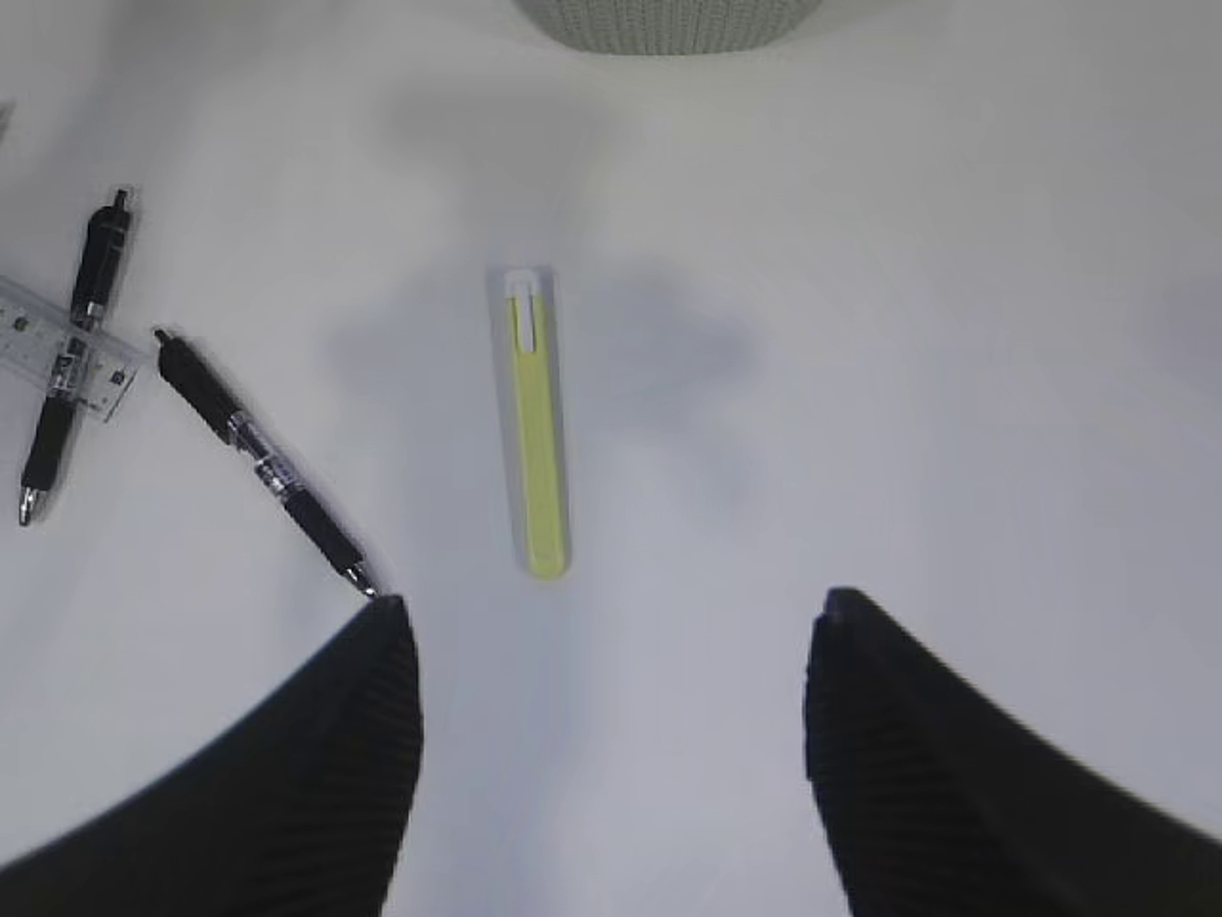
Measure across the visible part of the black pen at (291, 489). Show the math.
Actual size ~ 13.6 cm
Edges: (158, 341), (373, 580)
Size in the image = sqrt((373 - 158)**2 + (580 - 341)**2) = 321 px
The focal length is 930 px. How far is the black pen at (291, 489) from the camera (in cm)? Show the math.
Depth = focal length * actual size / size in the image = 930 * 13.6 / 321 = 39.4 cm
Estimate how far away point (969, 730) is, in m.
0.084
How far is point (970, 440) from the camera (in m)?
0.382
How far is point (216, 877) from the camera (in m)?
0.064
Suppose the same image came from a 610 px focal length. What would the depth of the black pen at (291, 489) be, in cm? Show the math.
Depth = focal length * actual size / size in the image = 610 * 13.6 / 321 = 25.8 cm
